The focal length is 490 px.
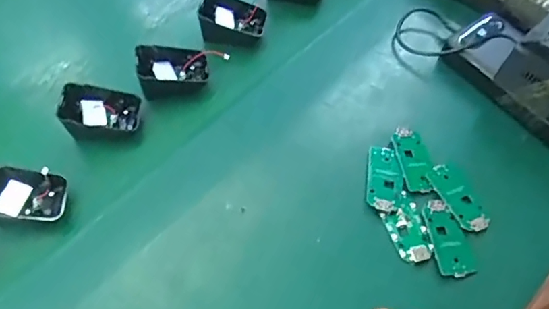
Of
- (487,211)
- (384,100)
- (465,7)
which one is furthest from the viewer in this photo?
(465,7)

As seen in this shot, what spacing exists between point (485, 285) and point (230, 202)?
0.697 feet

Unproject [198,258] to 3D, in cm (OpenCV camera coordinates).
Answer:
(-6.1, 8.4, 39.4)

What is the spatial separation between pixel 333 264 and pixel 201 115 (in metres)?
0.188

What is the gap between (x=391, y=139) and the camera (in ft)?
1.478

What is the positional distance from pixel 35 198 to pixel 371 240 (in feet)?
0.921

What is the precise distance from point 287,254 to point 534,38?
11.00 inches

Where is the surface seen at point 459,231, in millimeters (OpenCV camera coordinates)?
(153, 63, 409)

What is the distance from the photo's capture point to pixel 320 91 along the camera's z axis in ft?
1.590

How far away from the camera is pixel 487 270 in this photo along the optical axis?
1.282 feet

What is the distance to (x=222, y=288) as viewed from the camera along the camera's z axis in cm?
39.5

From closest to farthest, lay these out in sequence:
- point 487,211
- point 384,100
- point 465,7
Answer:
point 487,211 → point 384,100 → point 465,7

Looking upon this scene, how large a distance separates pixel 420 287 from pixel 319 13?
31.7cm

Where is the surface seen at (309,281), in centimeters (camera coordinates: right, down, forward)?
(2.9, 10.4, 40.1)

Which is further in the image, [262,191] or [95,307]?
[262,191]

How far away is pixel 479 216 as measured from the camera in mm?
417

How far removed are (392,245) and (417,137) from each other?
0.109 metres

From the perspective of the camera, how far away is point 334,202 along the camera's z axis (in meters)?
0.419

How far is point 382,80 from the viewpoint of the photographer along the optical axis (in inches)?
19.51

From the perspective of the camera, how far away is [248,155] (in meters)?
0.440

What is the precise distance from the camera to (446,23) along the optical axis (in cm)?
52.3

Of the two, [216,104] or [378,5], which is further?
[378,5]
